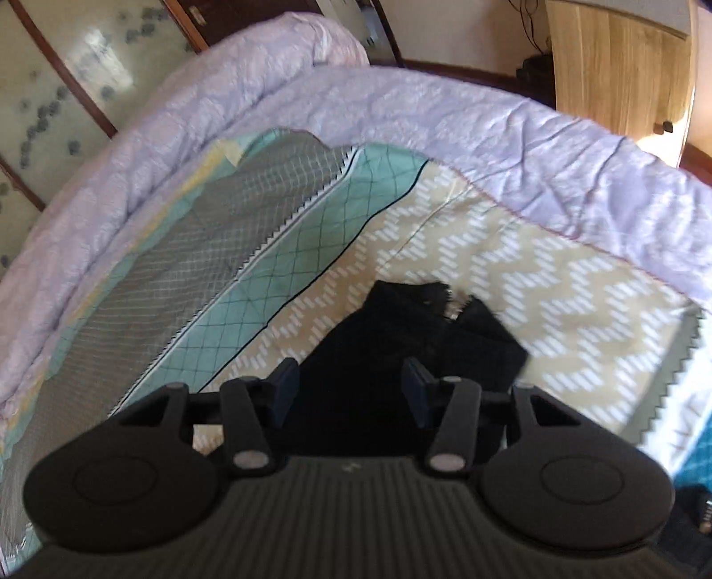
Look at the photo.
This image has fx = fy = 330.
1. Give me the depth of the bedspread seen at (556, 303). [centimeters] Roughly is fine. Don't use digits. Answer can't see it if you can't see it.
nineteen centimetres
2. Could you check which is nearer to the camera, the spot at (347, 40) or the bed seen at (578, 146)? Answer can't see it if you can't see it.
the bed seen at (578, 146)
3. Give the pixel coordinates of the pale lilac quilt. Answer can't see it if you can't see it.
(223, 102)
